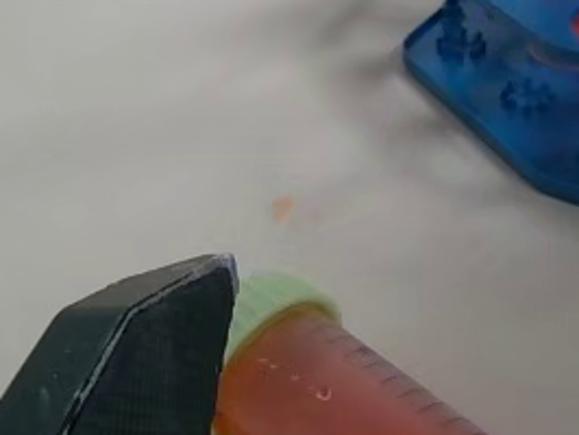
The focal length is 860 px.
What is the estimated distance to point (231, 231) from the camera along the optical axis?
226 millimetres

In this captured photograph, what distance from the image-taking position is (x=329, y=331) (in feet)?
0.556

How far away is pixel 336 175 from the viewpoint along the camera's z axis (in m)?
0.239

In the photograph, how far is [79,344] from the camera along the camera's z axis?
76 mm

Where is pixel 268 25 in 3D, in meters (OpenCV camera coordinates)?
(-0.006, -0.067, 0.305)

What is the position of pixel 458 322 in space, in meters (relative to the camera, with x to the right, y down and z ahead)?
(0.038, 0.024, 0.192)

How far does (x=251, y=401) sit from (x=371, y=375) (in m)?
0.022

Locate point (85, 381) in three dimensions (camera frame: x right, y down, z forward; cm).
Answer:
(-1.5, 1.3, 7.1)

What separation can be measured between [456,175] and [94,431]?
0.177m

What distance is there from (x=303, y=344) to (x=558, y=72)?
0.421 feet

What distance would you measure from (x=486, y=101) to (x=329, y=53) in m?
0.063

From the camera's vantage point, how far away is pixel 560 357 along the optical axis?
18.0 cm

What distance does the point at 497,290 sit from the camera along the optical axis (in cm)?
19.8

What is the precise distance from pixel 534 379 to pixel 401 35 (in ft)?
0.493

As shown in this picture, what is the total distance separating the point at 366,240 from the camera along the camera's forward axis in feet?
0.714

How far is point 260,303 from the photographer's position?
0.173m

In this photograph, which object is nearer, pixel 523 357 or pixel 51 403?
pixel 51 403

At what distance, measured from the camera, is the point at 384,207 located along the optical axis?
22.7 centimetres
